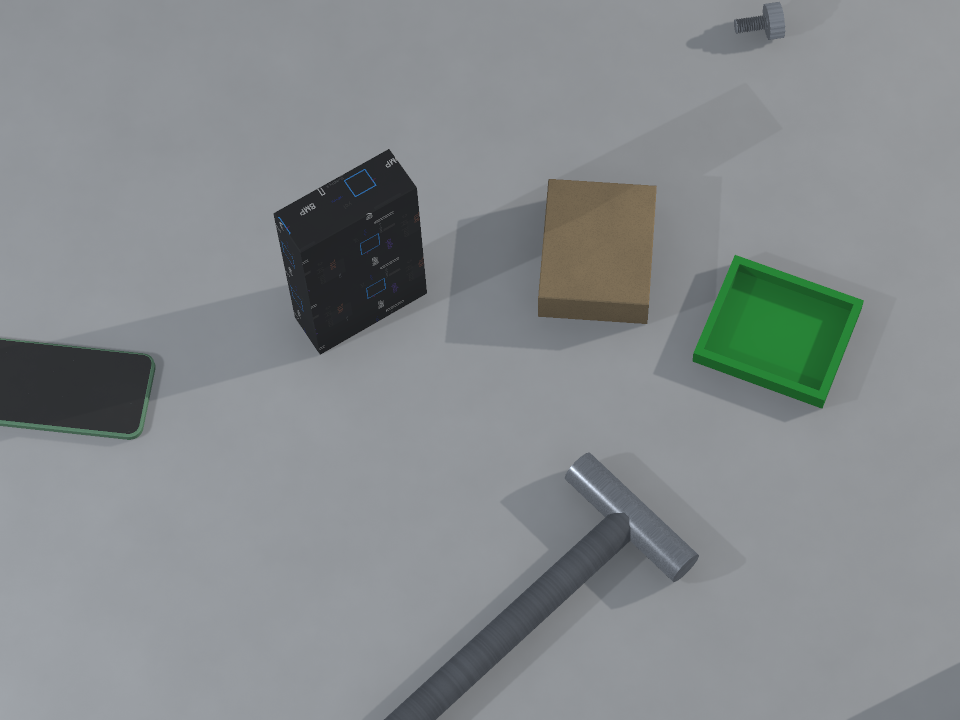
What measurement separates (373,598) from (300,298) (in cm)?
22.5

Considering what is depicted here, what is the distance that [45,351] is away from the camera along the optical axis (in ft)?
6.126

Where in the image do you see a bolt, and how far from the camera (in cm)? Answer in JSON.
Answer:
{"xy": [765, 22], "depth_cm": 196.4}

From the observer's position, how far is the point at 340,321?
72.54 inches

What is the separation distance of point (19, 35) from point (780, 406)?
2.227 ft

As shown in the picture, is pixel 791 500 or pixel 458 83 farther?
pixel 458 83

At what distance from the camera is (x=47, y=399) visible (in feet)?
6.071

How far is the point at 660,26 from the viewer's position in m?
1.986

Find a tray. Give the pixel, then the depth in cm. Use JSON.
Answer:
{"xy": [778, 331], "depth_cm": 186.6}

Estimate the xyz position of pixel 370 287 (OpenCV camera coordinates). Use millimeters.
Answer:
(-80, -53, 1825)

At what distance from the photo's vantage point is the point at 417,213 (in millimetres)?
1772

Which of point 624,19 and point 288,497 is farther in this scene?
point 624,19

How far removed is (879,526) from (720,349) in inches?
7.04

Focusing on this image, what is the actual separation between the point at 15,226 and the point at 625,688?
1.950ft

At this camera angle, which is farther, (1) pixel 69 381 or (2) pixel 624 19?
(2) pixel 624 19

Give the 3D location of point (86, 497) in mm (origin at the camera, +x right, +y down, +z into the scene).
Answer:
(-288, 101, 1825)

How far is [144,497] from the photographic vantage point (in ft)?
5.984

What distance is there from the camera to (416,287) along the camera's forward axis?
1.870 meters

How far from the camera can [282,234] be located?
1.745 m
